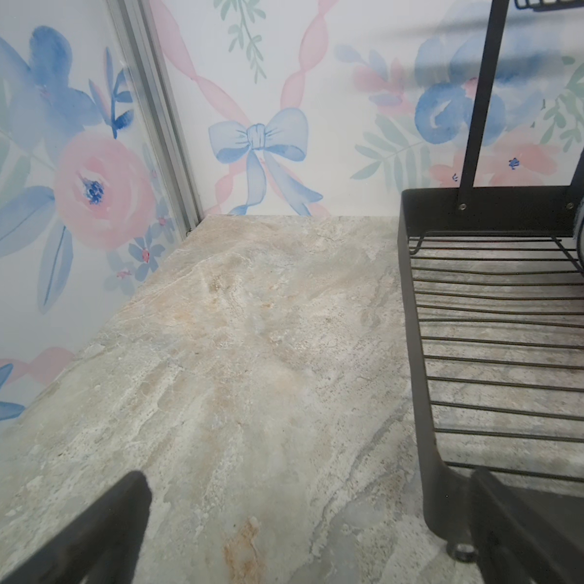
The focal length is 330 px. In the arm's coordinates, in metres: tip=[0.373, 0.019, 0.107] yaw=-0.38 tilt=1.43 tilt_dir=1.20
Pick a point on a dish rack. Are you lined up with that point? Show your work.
Dish rack: at (554, 404)
Spot straight below the gripper: below the picture
Error right in the picture: about 0.159 m
Error up in the picture: about 0.090 m
Picture right, in the arm's axes = (cos(yaw), sin(yaw)) = (cos(-0.38), sin(-0.38)) = (0.929, -0.371)
Picture up, in the arm's axes = (-sin(yaw), cos(yaw)) = (0.371, 0.929)
Move = error right * picture right + error up * picture up = 0.159 * (0.929, -0.371) + 0.090 * (0.371, 0.929) = (0.181, 0.025) m
Target = tip + move = (0.373, 0.019) + (0.181, 0.025) = (0.554, 0.044) m
Distance to move = sqrt(0.181^2 + 0.025^2) = 0.183 m
Lined up (within 0.02 m)? 0.183 >= 0.02, so no
